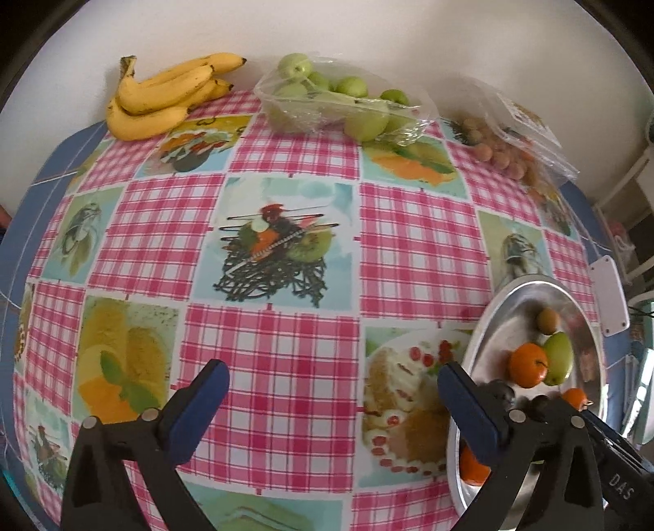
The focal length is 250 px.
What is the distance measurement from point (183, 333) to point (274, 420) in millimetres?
87

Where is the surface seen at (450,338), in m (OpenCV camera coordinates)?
(0.090, 0.039, 0.173)

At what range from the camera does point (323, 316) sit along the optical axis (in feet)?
0.555

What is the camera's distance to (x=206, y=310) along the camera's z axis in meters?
0.161

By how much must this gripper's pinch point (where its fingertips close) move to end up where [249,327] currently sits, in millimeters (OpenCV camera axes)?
(-54, -8, 30)

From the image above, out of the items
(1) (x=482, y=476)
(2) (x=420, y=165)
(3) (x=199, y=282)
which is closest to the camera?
(1) (x=482, y=476)

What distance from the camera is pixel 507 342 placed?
175mm

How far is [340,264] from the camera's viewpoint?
0.606 ft

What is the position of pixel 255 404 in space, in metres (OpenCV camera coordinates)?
(-0.049, 0.075, 0.144)

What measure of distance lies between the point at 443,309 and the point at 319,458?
0.461 feet

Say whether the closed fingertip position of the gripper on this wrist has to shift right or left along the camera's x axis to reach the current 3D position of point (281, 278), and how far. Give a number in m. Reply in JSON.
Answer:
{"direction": "left", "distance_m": 0.035}

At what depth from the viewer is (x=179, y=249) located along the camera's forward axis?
0.175 metres

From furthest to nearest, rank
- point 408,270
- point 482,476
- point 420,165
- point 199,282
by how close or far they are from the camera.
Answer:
point 420,165 → point 408,270 → point 199,282 → point 482,476

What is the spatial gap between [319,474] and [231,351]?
0.101 m

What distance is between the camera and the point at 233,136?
9.02 inches

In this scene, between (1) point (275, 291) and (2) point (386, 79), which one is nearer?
(1) point (275, 291)

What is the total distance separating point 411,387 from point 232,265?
6.13 inches

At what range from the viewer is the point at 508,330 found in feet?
0.583

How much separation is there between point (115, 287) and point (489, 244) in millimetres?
348

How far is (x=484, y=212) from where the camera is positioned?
0.223m

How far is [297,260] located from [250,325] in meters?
0.058

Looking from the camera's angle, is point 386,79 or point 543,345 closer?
point 543,345

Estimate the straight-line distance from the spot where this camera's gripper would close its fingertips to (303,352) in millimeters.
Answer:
35

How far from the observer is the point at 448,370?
0.093 meters

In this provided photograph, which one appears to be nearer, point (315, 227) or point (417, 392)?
point (417, 392)

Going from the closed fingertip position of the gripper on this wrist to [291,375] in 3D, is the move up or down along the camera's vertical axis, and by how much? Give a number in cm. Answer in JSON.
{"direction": "down", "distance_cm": 2.2}

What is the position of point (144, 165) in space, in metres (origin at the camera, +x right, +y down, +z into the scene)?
(-0.215, -0.140, 0.204)
